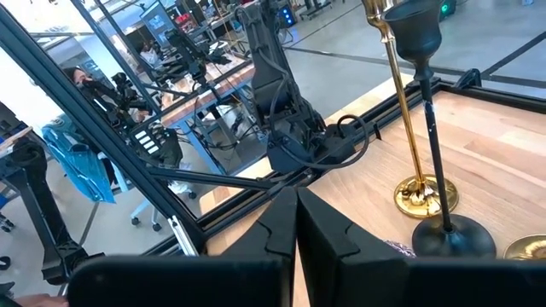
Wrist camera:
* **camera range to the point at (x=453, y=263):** 3.5 centimetres
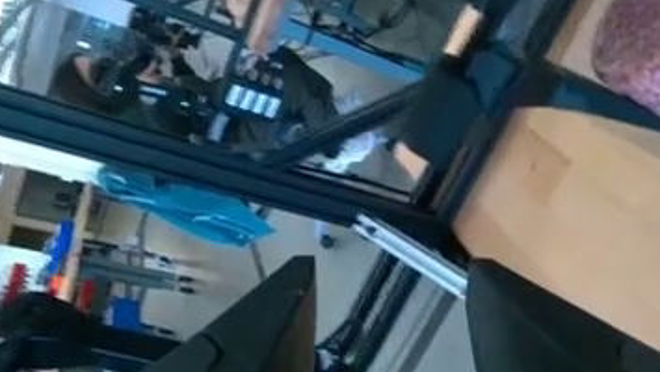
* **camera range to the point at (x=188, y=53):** 218.0 centimetres
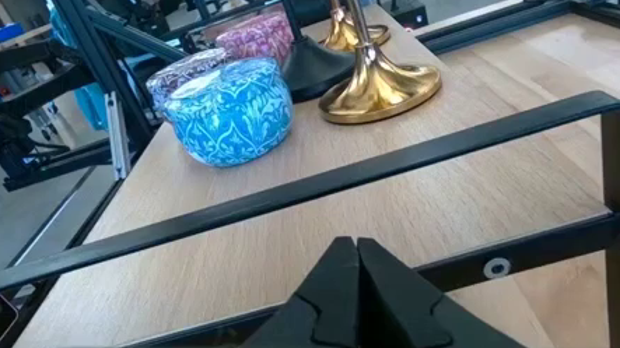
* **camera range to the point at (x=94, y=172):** 341.3 centimetres
